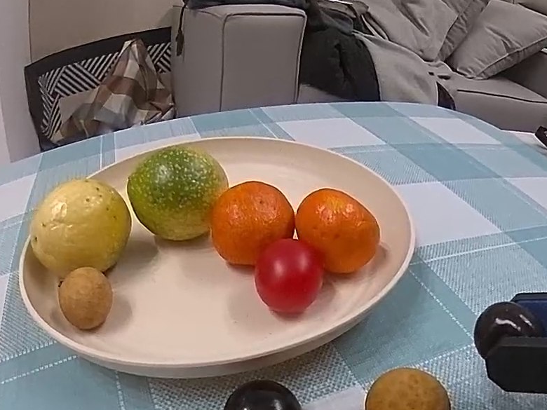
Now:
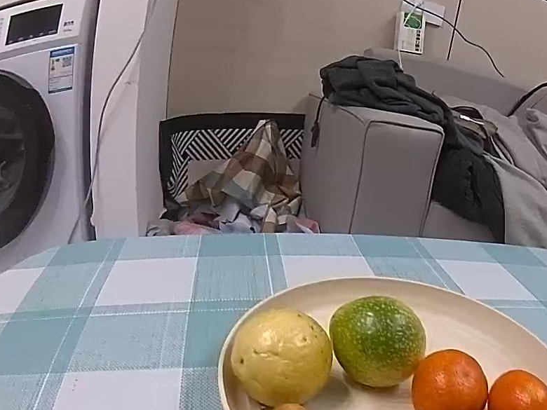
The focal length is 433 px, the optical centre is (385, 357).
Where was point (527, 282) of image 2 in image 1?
[377, 131]
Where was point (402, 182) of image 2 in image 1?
[266, 69]
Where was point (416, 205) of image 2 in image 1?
[285, 90]
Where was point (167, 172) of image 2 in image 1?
[39, 115]
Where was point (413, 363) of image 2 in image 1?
[209, 204]
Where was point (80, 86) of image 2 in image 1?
out of view
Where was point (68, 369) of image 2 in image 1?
out of view
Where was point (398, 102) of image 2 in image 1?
out of view
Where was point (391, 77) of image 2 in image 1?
out of view
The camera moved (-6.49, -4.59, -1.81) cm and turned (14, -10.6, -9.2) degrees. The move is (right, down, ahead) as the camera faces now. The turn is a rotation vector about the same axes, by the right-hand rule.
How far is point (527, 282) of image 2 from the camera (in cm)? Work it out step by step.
Match in image 1: (377, 131)
Lens distortion: too large to triangulate
Estimated depth ≈ 51.6 cm
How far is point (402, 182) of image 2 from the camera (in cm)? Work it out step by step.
Match in image 1: (266, 69)
Lens distortion: too large to triangulate
Estimated depth ≈ 111.4 cm
